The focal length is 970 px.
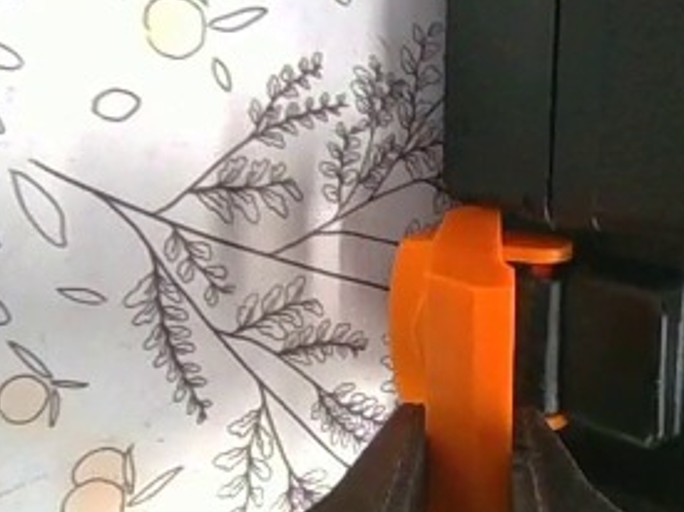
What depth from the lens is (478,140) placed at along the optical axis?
0.153 meters

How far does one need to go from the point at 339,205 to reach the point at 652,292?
0.053 metres

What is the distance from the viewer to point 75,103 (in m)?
0.132

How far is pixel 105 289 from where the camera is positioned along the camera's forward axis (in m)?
0.139

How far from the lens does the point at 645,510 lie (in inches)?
5.49

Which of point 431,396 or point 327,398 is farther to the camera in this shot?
point 327,398

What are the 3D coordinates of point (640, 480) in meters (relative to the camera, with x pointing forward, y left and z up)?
(0.145, -0.047, -0.035)

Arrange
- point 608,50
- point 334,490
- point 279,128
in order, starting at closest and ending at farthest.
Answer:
point 334,490 < point 608,50 < point 279,128

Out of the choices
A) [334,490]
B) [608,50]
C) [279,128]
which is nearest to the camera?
[334,490]

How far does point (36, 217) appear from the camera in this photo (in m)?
0.132

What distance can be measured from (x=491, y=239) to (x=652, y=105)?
0.093ft

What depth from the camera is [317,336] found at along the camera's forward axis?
16.1cm

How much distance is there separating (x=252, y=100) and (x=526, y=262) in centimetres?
4.7

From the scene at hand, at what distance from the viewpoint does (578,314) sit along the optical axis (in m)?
0.143

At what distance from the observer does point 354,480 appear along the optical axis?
0.110 m

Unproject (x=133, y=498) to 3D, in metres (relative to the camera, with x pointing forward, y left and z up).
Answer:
(0.147, 0.030, -0.036)

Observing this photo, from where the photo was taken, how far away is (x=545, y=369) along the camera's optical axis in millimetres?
144

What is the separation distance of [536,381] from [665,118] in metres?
0.045

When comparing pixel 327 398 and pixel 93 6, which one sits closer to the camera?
pixel 93 6

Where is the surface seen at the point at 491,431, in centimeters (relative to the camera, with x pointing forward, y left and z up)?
(12.6, -2.0, -2.3)

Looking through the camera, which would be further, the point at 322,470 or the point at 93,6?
the point at 322,470

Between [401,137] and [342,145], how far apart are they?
0.040 feet
